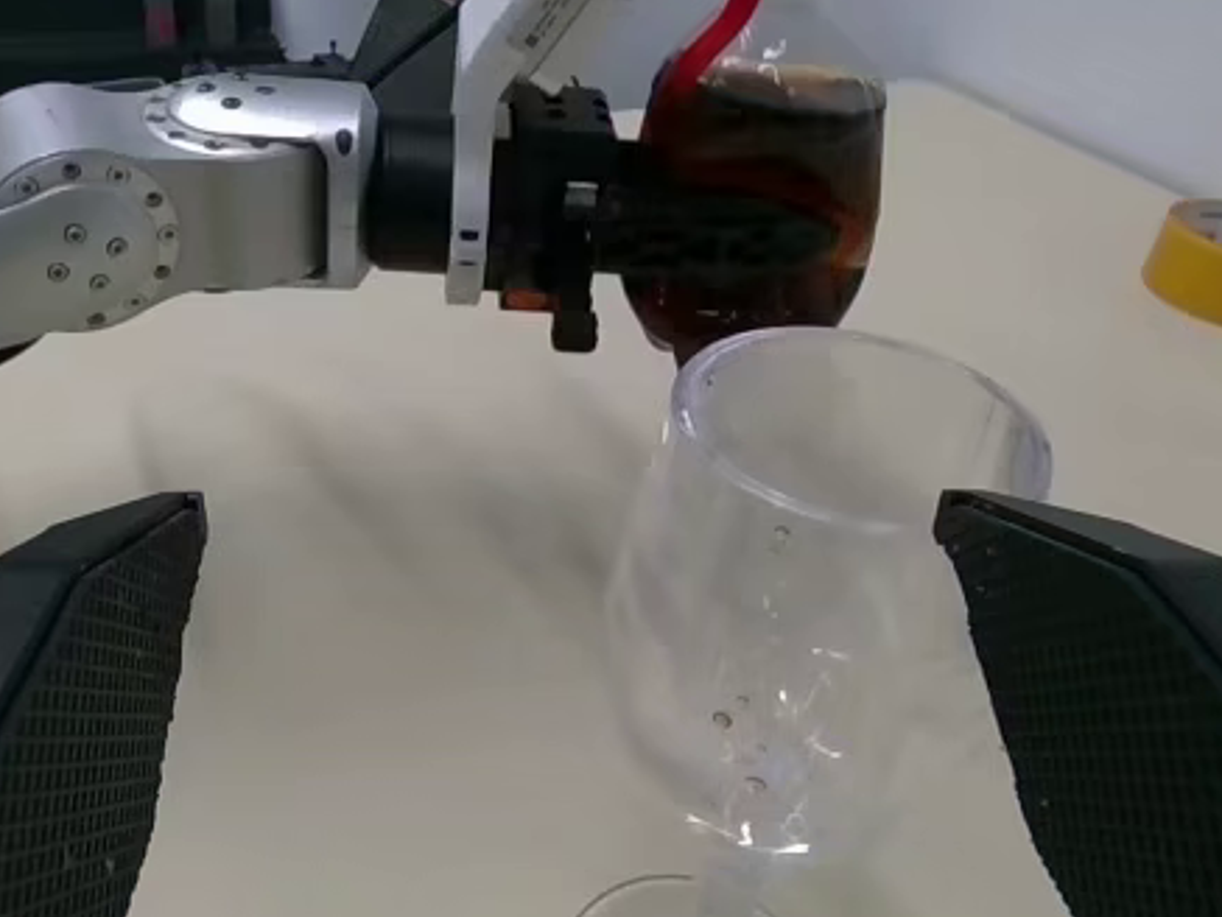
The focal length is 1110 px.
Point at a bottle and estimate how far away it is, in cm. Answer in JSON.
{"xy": [767, 102], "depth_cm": 29.9}
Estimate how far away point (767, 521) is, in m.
0.164
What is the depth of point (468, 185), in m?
0.310
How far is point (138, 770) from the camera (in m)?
0.085
